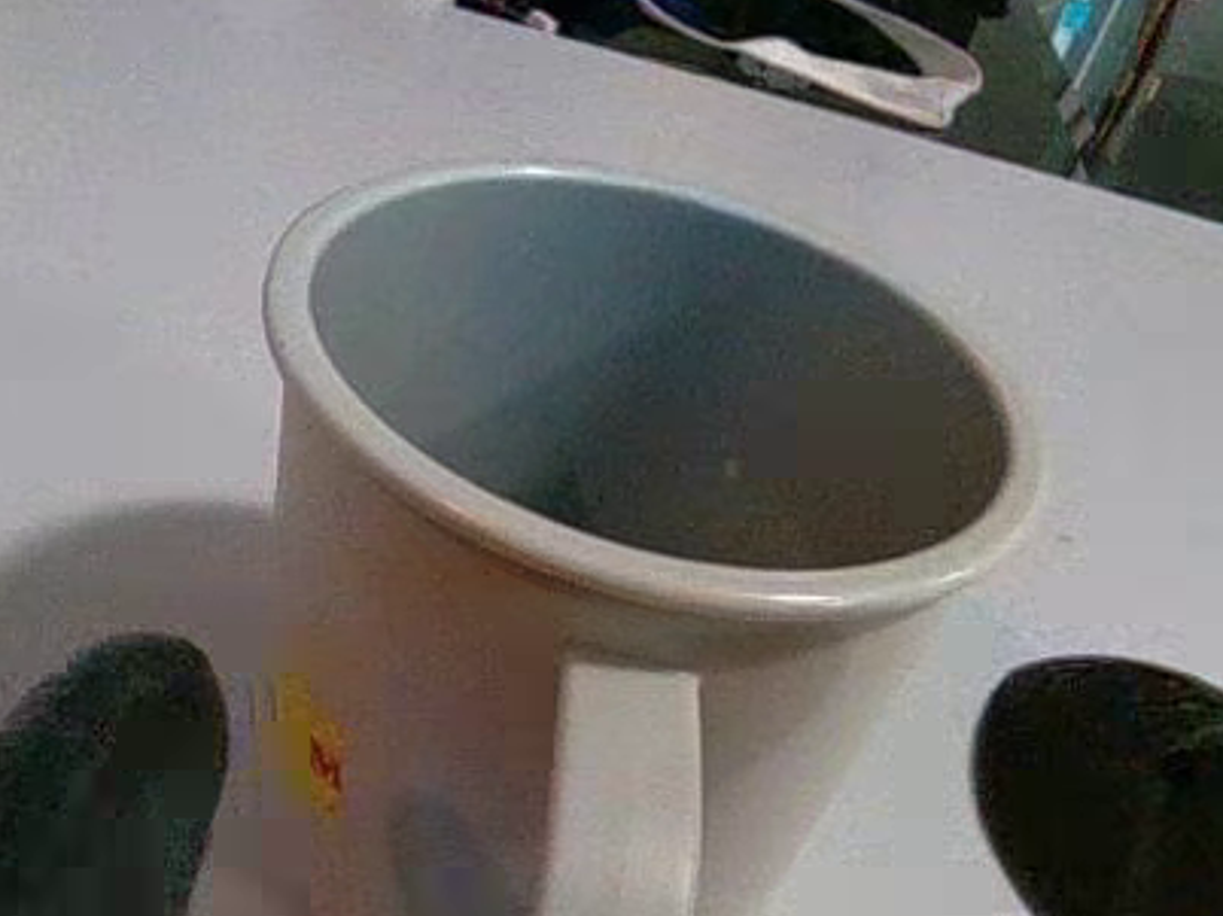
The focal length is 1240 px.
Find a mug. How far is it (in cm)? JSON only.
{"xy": [582, 759], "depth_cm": 10.3}
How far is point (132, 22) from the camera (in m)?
0.386
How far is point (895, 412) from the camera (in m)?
0.151
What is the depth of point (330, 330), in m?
0.137
